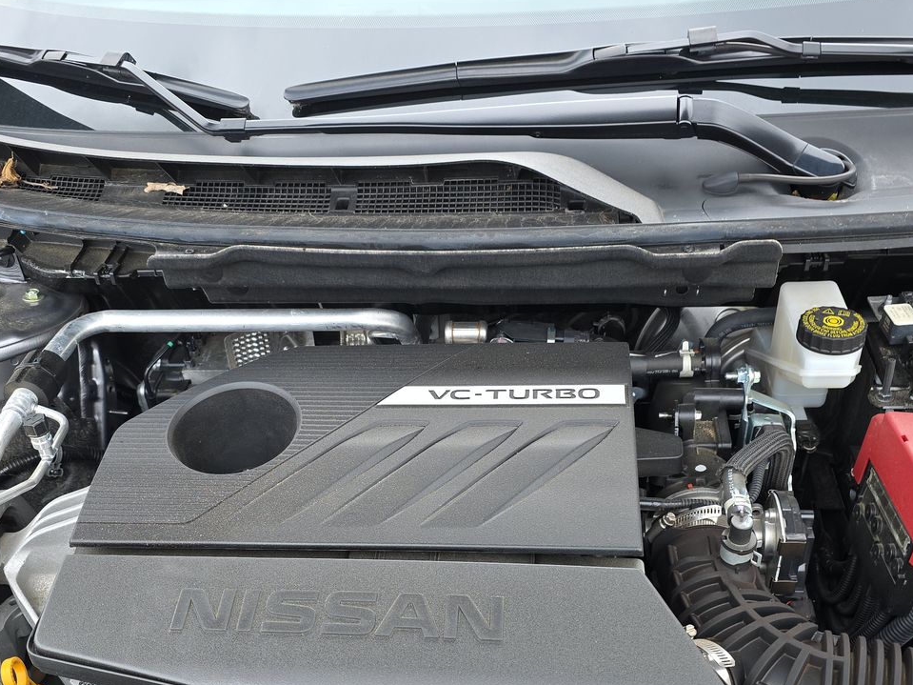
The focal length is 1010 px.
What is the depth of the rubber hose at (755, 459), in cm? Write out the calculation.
Edges: (727, 467), (782, 426)
Physical span ≈ 5.1 cm
Span in the image = √((782 - 727)² + (467 - 426)²) = 69 px
Distance = focal length × physical span / span in the image = 1010 × 5.1 / 69 = 74.7 cm
